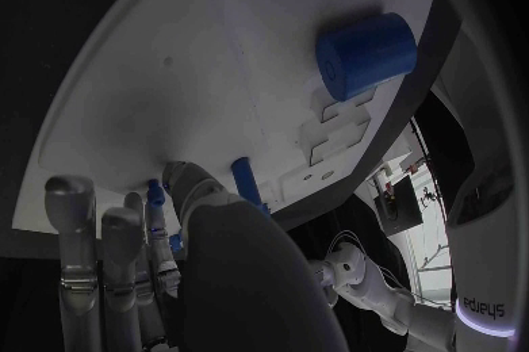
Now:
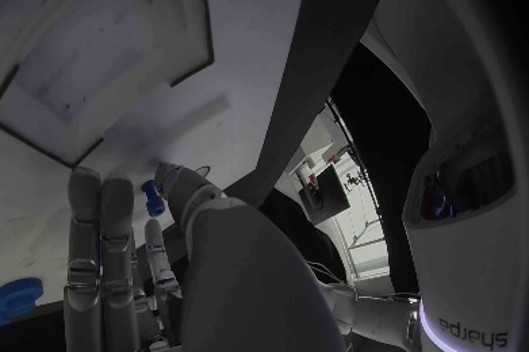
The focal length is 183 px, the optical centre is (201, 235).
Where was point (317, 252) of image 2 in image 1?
[386, 261]
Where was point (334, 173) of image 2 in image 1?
[410, 185]
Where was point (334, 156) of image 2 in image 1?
[412, 166]
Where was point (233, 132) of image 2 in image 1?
[348, 155]
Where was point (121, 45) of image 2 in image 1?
[343, 137]
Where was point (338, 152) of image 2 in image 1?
[416, 162]
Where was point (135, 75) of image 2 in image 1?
[340, 143]
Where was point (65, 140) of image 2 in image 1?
[316, 157]
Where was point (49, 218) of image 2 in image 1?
[262, 183]
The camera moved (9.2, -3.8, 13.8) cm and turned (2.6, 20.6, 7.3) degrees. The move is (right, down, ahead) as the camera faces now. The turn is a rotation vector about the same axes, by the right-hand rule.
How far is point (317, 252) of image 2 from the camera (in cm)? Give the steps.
Match in image 1: (386, 261)
Lens distortion: too large to triangulate
Depth by eye ≈ 124.6 cm
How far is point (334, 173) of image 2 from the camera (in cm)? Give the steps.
Match in image 1: (410, 185)
Lens distortion: too large to triangulate
Depth by eye ≈ 131.7 cm
